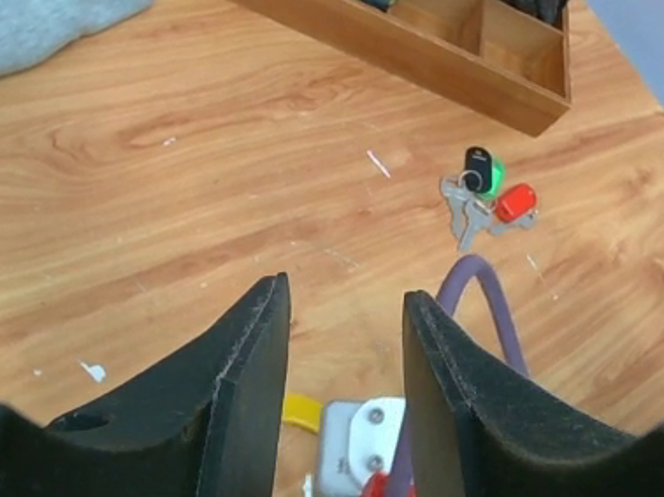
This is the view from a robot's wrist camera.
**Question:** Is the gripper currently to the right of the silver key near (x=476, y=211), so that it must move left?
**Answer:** No.

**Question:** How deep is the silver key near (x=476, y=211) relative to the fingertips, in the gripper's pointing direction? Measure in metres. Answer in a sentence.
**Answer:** The silver key near (x=476, y=211) lies ahead of the gripper tips, along the gripper axis, by 0.27m.

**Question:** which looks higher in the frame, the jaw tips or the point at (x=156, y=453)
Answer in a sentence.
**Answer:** The jaw tips are higher in the frame.

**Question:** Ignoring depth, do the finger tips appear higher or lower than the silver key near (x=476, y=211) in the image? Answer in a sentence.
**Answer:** In the image, the finger tips appear lower than the silver key near (x=476, y=211).

